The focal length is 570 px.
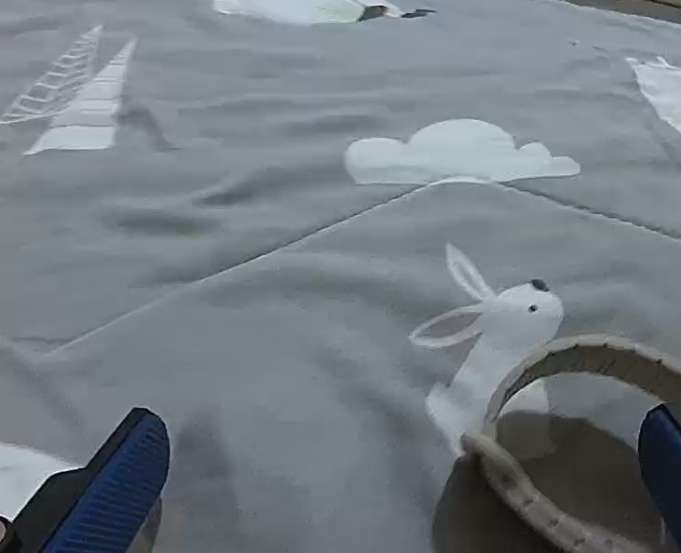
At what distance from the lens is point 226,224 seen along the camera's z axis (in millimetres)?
179

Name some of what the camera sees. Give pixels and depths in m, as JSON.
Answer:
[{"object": "pale strap", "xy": [551, 522], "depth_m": 0.112}]

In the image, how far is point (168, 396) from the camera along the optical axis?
5.62 inches

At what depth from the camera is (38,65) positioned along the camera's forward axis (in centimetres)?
23.8

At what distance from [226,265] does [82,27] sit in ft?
0.61

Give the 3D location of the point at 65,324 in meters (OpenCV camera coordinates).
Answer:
(-0.081, 0.014, 0.155)

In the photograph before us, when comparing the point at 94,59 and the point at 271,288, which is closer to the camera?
the point at 271,288

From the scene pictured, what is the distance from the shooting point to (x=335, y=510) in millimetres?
125

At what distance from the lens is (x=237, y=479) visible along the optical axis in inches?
5.09

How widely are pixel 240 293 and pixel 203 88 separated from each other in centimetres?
10.6

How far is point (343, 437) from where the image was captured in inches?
5.37

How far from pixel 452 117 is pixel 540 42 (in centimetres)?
8.9

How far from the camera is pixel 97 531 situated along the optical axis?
85 mm

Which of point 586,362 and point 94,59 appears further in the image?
point 94,59

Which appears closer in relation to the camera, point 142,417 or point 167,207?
point 142,417

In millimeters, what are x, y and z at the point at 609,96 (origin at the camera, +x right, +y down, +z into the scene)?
(120, -81, 230)

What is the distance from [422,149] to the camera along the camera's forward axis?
20.1cm

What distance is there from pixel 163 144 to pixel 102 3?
0.474ft
